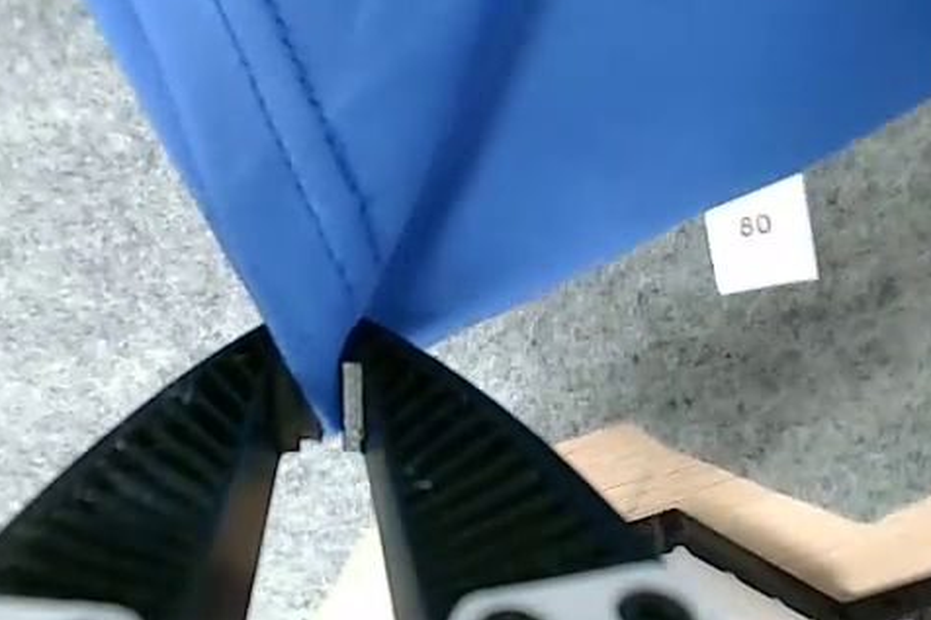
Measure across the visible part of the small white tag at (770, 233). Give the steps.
Real size ≈ 1.9 cm
Opposite edges: (708, 244), (810, 227)
Size in the image = √((810 - 708)² + (244 - 227)²) = 103 px
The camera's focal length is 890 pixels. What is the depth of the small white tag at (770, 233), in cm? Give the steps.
Distance from the camera = focal length × real size / size in the image = 890 × 1.9 / 103 = 16.4 cm
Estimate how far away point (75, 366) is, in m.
0.186
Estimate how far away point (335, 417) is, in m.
0.125
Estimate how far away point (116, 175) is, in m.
0.166
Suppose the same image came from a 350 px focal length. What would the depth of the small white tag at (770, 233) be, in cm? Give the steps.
Distance from the camera = focal length × real size / size in the image = 350 × 1.9 / 103 = 6.5 cm
